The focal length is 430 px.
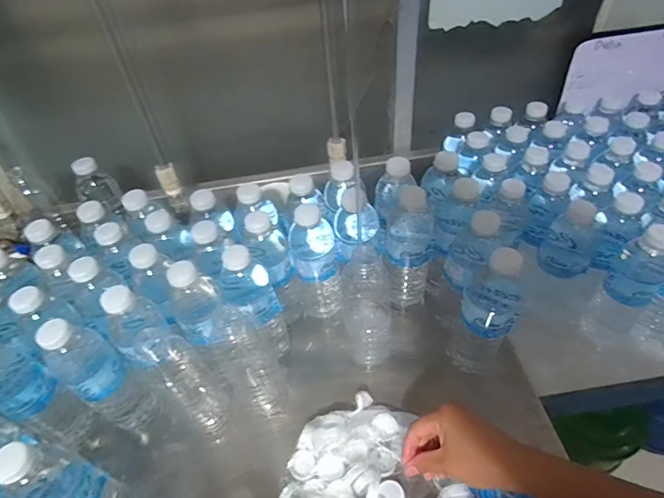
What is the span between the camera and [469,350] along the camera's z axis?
582mm

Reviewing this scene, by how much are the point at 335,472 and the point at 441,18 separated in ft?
2.08

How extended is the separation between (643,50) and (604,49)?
0.07 m

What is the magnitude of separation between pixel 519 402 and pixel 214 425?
0.39 m

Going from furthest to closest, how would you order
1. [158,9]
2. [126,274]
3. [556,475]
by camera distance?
[158,9] > [126,274] > [556,475]

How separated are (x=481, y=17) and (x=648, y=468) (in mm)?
1371

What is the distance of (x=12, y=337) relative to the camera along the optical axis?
0.50m

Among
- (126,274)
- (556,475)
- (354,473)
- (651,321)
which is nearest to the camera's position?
(556,475)

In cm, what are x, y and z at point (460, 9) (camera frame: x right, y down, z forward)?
(18.8, -35.1, 63.5)

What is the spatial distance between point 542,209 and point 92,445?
2.354ft

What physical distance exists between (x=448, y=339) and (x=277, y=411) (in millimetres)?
253

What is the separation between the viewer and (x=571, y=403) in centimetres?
61.5

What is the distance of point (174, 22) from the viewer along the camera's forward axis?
84.9 cm

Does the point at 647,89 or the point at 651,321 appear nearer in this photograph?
the point at 651,321

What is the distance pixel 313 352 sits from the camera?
64.7 centimetres

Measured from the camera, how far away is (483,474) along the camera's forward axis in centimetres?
40.0

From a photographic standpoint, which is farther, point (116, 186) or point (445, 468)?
point (116, 186)

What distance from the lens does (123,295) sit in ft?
1.53

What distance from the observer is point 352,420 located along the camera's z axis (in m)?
0.53

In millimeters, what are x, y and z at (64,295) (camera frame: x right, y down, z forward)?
(-318, 56, 516)

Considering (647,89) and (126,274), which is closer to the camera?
(126,274)

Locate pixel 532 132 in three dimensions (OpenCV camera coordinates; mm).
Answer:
(321, -186, 695)

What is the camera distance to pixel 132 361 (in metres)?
0.51
